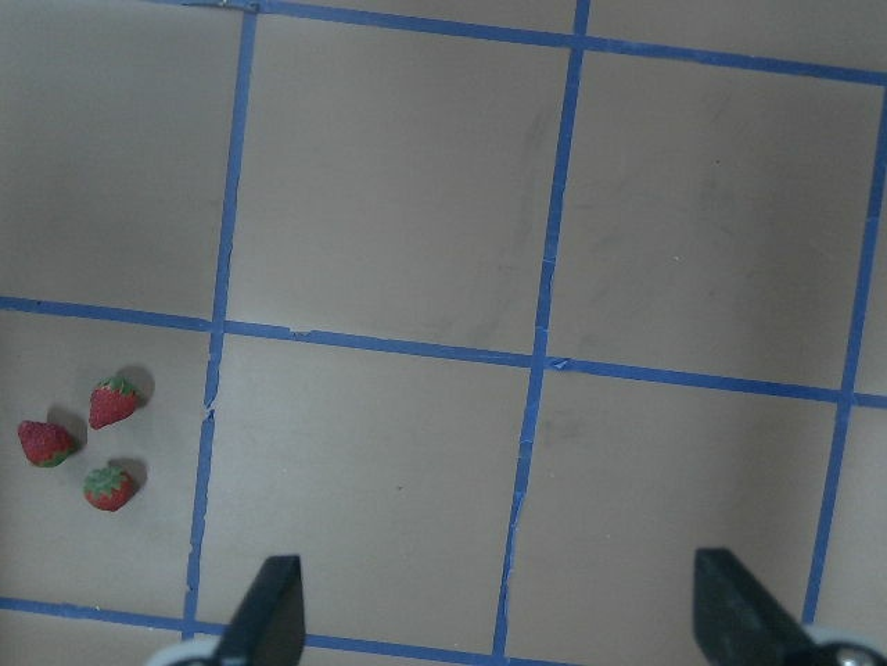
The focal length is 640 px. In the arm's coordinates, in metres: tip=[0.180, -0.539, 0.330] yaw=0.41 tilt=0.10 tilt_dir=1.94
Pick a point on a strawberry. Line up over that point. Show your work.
Strawberry: at (47, 443)
Where the gripper would land: (465, 409)
Error right in the image ≈ -0.304 m
Error up in the image ≈ -0.015 m
Image right, in the arm's axes = (cos(yaw), sin(yaw)) = (cos(0.41), sin(0.41)) = (0.917, 0.399)
Image up, in the arm's axes = (-sin(yaw), cos(yaw)) = (-0.399, 0.917)
Move = error right × image right + error up × image up = -0.304 × (0.917, 0.399) + (-0.015) × (-0.399, 0.917) = (-0.273, -0.135) m
Goal = tip + move = (0.180, -0.539) + (-0.273, -0.135) = (-0.093, -0.674) m
Distance to move = √((-0.273)² + (-0.135)²) = 0.305 m
Lined up before the move (within 0.02 m)? 0.305 ≥ 0.02, so no
